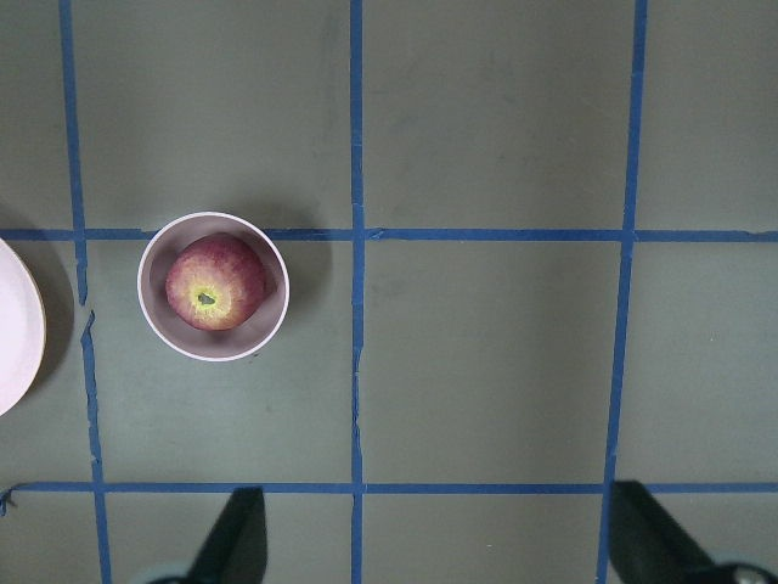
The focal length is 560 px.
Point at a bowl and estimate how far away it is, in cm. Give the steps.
Pixel: (207, 346)
Endpoints: (137, 286), (288, 286)
Apparent span = 288 - 137 = 151 px
True span ~ 12.0 cm
Distance = focal length * true span / apparent span = 560 * 12.0 / 151 = 44.5 cm
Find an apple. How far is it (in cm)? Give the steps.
Pixel: (214, 282)
Endpoints: (182, 318), (250, 249)
Apparent span = sqrt((250 - 182)**2 + (318 - 249)**2) = 97 px
True span ~ 7.7 cm
Distance = focal length * true span / apparent span = 560 * 7.7 / 97 = 44.5 cm
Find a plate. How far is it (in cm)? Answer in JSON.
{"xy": [22, 321], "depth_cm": 50.3}
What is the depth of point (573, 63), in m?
0.474
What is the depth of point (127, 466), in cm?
53.3
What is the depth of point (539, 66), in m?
0.474
